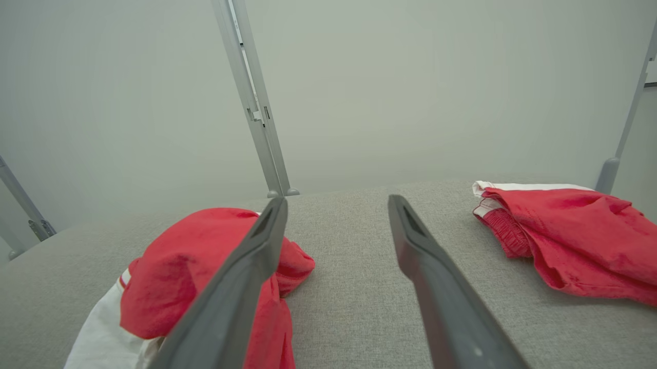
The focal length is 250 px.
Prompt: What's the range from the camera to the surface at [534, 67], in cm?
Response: 60

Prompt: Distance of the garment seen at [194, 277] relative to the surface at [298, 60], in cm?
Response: 61

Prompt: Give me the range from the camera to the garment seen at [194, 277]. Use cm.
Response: 17

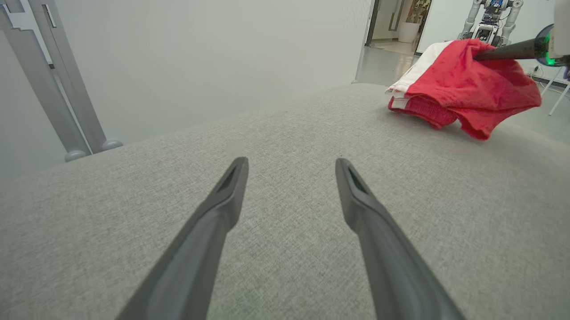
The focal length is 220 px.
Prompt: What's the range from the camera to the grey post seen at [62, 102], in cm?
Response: 40

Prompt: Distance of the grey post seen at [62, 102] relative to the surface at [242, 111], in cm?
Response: 41

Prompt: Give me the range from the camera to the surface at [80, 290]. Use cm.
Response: 11

